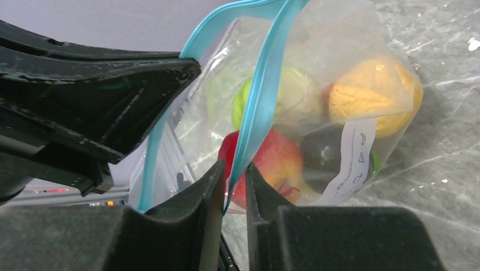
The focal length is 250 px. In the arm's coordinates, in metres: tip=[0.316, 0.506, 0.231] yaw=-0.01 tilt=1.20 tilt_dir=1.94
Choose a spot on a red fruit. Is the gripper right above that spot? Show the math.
Red fruit: at (277, 159)
Spot straight below the gripper: (307, 168)
Error right in the image ≈ -0.008 m
Error up in the image ≈ 0.007 m
Image right, in the arm's axes = (cos(yaw), sin(yaw)) = (cos(-0.01), sin(-0.01)) = (1.000, -0.010)
Image up, in the arm's axes = (-sin(yaw), cos(yaw)) = (0.010, 1.000)
Move = error right × image right + error up × image up = -0.008 × (1.000, -0.010) + 0.007 × (0.010, 1.000) = (-0.008, 0.007) m
Goal = tip + move = (0.316, 0.506) + (-0.008, 0.007) = (0.308, 0.513) m
Length of the move = √((-0.008)² + 0.007²) = 0.011 m
Lined up (within 0.02 m)? 0.011 < 0.02, so yes
